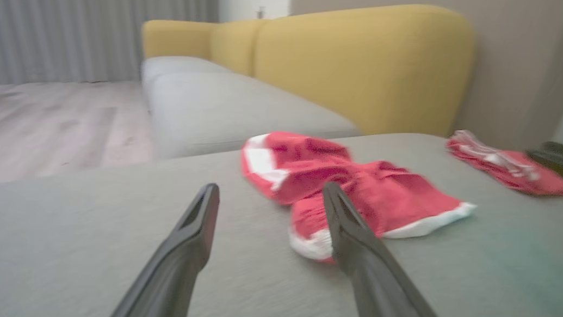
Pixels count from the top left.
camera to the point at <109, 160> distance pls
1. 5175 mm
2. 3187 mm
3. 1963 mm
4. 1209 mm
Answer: 4. 1209 mm
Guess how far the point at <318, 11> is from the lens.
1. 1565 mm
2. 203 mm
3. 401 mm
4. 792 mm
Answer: 1. 1565 mm
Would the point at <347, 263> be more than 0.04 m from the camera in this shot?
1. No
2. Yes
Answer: 2. Yes
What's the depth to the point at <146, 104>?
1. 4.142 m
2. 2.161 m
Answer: 2. 2.161 m
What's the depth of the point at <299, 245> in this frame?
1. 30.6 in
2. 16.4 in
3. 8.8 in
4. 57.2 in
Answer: 3. 8.8 in
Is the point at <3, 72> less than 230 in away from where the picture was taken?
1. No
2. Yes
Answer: 2. Yes
